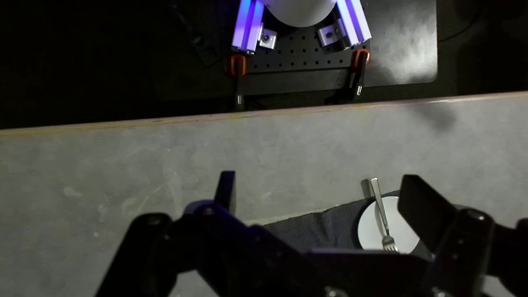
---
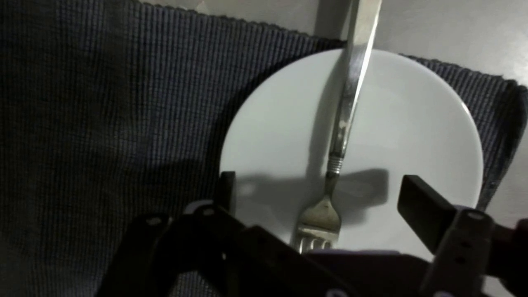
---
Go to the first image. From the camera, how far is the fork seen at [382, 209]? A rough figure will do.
It's roughly 64 centimetres from the lens.

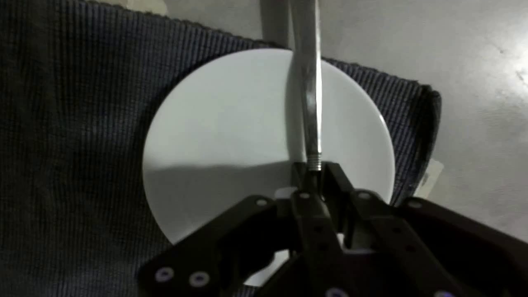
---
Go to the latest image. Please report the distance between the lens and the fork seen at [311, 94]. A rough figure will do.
I'd say 16 centimetres.

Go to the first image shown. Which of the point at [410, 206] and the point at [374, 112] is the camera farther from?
the point at [374, 112]

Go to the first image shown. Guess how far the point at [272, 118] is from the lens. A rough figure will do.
The camera is 63 centimetres from the point at [272, 118].

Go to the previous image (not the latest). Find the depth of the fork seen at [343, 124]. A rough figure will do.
Somewhere near 16 centimetres.

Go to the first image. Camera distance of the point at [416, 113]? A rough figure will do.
Close to 65 centimetres.

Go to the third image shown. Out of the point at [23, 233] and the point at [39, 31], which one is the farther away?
Looks like the point at [23, 233].

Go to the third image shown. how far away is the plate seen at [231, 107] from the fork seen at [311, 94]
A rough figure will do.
I get 4 centimetres.

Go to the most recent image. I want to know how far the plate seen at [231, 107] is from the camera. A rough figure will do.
About 16 centimetres from the camera.

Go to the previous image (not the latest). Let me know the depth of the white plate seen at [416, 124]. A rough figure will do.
16 centimetres from the camera.

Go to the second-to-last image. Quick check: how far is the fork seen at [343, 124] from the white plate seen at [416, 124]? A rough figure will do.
About 4 centimetres.

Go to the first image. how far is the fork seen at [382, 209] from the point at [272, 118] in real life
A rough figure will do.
Estimated: 30 centimetres.

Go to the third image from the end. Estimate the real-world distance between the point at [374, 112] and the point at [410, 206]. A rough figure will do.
About 53 centimetres, straight-line.

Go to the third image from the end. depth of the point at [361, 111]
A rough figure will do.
Looks like 64 centimetres.

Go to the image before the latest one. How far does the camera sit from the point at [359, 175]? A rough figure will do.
18 centimetres or so.

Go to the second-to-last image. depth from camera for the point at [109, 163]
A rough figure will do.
Around 20 centimetres.

